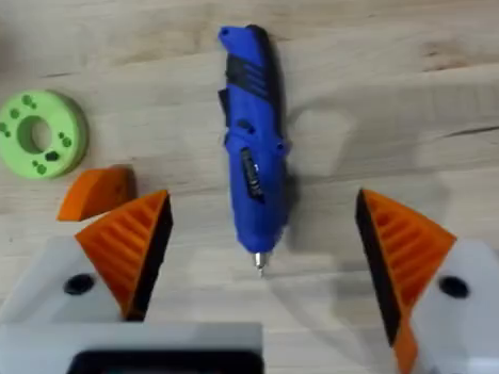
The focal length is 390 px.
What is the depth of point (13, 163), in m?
0.387
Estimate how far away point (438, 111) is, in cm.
35.3
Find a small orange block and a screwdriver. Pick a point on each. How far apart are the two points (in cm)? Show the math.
Small orange block: pixel (97, 193), depth ≈ 33.5 cm
Screwdriver: pixel (254, 144), depth ≈ 33.5 cm
Gap across the image ≈ 14.1 cm
Depth gap = 33.5 − 33.5 = 0.0 cm
Straight-line distance = √(gap across the image² + depth gap²) = √(14.1² + 0.0²) = 14.1 cm
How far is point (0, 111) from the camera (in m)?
0.384
